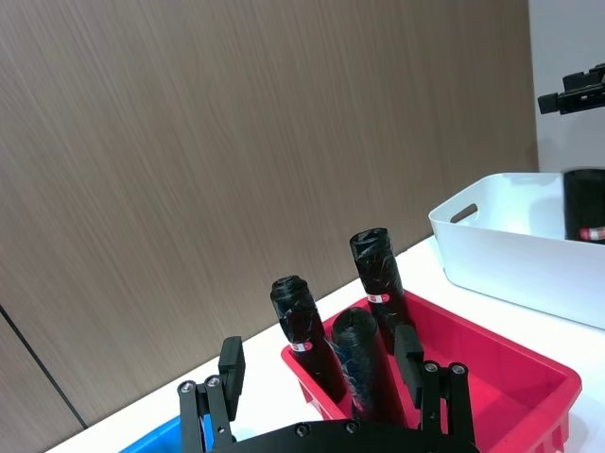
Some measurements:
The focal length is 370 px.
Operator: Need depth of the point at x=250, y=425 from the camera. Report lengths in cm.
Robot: 44.5 centimeters
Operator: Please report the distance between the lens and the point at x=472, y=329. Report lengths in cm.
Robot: 38.3 centimeters
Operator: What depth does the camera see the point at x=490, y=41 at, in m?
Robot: 0.717 meters
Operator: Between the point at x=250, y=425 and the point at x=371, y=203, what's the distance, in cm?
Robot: 40.0 centimeters
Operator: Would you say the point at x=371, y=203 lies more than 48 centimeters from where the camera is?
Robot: yes
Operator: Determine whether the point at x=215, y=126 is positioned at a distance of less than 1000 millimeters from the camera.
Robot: yes
